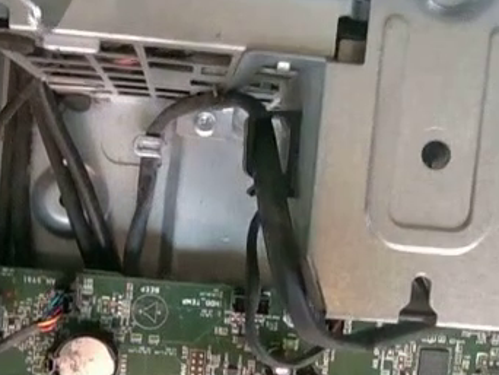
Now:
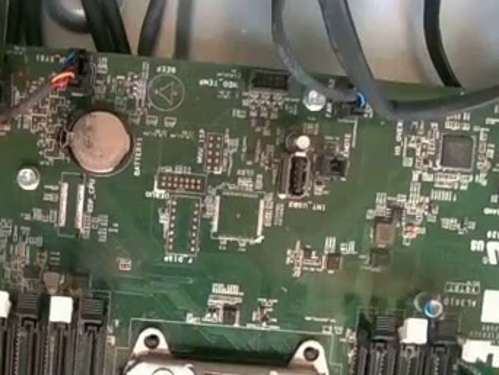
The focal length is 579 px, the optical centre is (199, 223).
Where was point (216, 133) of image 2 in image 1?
[199, 350]
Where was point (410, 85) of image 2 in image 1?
hidden
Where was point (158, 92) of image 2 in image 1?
[142, 312]
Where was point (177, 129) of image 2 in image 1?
[161, 346]
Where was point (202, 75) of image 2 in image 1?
[184, 294]
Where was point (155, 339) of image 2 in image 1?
out of view
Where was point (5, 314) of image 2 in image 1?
out of view
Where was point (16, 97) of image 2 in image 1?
[4, 318]
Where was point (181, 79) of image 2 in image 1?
[165, 299]
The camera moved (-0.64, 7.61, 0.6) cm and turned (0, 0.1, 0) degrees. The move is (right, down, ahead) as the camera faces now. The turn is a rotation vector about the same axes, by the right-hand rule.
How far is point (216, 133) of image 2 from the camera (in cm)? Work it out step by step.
In image 1: (199, 350)
Lens distortion: small
Without the rotation = (199, 350) rotated by (0, -0.1, 0) degrees = (198, 350)
Shift in y = 350 − 133 = 217 px
Pixels from centre = 350 − 223 = 127 px
Depth = (focal length × move down − pixels from centre × move ahead) / shift = (579 × 7.61 − 127 × 0.6) / 217 = (4406.19 − 76.2) / 217 = 4329.99 / 217 = 20.0 cm
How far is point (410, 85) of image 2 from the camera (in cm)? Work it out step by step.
In image 1: hidden, so can't triangulate
Depth by eye ≈ 20.0 cm
